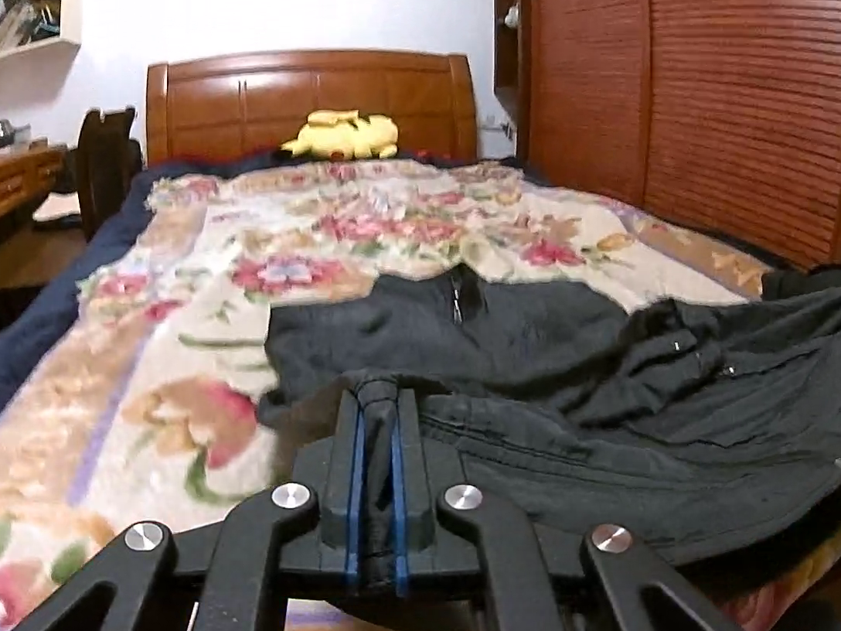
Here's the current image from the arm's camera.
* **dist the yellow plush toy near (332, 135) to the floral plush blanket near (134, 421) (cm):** 154.5
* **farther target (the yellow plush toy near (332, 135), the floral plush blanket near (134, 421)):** yellow plush toy
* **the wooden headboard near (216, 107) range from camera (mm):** 1826
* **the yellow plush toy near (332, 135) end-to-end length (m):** 0.394
